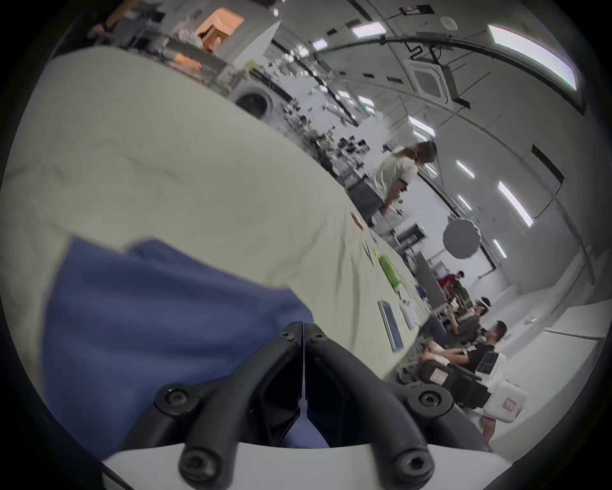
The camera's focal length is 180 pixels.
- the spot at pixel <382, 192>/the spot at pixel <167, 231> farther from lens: the spot at pixel <382, 192>
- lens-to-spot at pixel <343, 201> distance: 39 inches
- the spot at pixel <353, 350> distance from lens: 11 inches
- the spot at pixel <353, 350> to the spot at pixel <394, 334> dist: 9 inches
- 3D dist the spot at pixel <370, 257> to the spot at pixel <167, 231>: 25 inches
